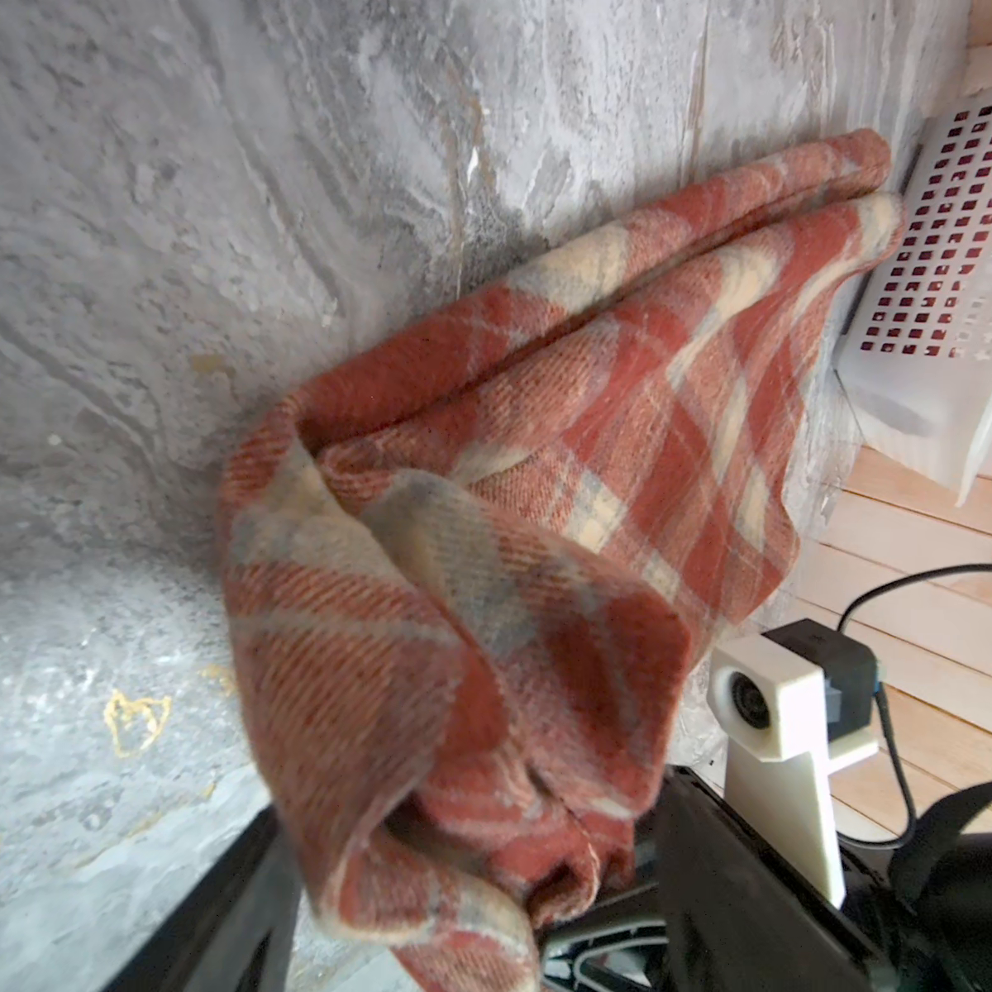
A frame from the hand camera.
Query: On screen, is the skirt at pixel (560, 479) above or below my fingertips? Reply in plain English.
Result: In the 2D image, the skirt at pixel (560, 479) is above the fingertips.
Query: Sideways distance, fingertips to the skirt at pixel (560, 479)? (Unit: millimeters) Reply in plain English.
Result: Best guess: 27 mm to the right.
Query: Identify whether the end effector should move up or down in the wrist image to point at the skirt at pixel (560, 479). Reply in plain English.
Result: That's a move up.
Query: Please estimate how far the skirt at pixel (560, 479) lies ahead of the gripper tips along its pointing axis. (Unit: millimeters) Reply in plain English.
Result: Around 106 mm forward.
